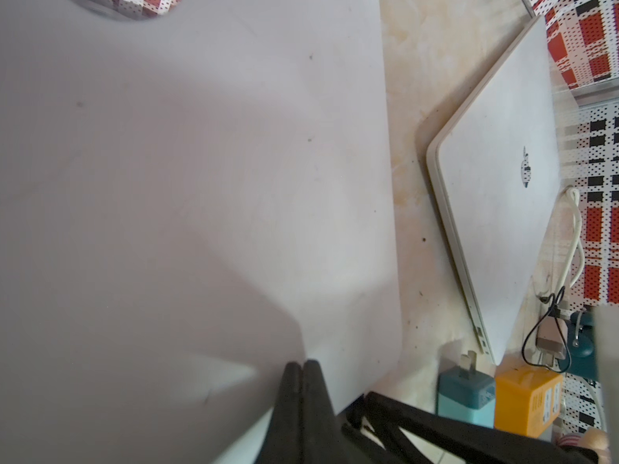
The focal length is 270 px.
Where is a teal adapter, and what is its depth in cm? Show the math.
Position in the image: (465, 392)
Edge pixels: (437, 386), (495, 390)
Apparent span = sqrt((495 - 437)^2 + (390 - 386)^2) = 58 px
True span: about 4.2 cm
Depth = focal length * true span / apparent span = 270 * 4.2 / 58 = 19.6 cm
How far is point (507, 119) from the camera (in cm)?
23.4
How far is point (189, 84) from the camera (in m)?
0.075
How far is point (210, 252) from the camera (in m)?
0.080
